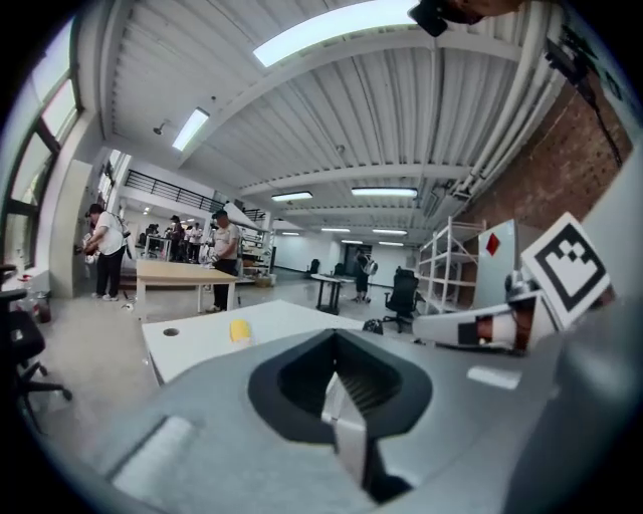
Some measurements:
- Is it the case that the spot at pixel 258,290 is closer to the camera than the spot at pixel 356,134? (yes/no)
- no
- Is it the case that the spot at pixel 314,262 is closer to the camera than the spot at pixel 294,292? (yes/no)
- no
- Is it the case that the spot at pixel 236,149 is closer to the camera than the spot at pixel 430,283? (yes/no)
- yes
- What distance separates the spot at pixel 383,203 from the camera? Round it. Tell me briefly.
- Approximately 11 feet.
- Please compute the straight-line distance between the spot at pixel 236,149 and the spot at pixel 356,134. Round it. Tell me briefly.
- Close to 6 feet.
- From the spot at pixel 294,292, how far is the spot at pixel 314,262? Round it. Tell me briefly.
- ~5 feet
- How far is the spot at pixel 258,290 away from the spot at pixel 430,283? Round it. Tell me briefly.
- 13 feet
